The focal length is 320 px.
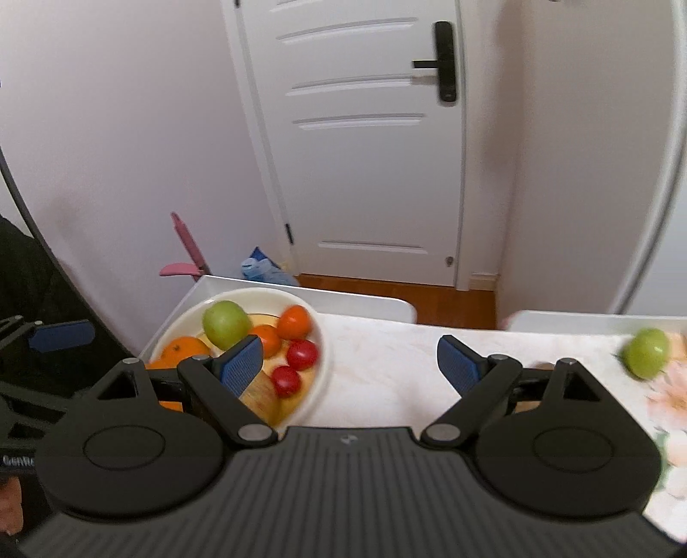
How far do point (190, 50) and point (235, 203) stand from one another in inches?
24.13

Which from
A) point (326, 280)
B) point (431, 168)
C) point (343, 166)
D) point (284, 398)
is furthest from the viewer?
point (326, 280)

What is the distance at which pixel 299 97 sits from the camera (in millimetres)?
1048

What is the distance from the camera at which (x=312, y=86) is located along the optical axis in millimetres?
1011

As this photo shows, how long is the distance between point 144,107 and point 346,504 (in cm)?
97.5

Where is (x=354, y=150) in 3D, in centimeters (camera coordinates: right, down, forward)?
(2.6, -42.5, 113.1)

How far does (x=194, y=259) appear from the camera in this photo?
0.53m

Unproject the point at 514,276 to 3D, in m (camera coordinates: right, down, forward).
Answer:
(0.581, 0.036, 1.011)

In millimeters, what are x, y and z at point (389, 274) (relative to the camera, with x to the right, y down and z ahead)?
(191, 41, 1475)

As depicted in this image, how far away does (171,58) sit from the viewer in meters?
0.71

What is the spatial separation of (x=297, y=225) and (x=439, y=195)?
642mm

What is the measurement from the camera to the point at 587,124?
38.9 cm

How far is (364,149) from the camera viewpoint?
1.12 m

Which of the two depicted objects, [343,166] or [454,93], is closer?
[454,93]

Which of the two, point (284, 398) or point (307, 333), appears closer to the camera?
point (284, 398)

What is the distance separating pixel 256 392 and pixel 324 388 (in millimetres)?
82

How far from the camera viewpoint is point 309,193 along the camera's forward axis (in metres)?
1.30

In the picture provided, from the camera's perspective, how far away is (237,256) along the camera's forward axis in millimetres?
1209

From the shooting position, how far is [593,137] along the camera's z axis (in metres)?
0.38

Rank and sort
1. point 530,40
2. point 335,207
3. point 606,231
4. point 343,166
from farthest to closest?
point 335,207 > point 343,166 > point 530,40 > point 606,231

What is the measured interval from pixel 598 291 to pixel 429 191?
2.754 ft

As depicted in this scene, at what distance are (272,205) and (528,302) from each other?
3.600 feet
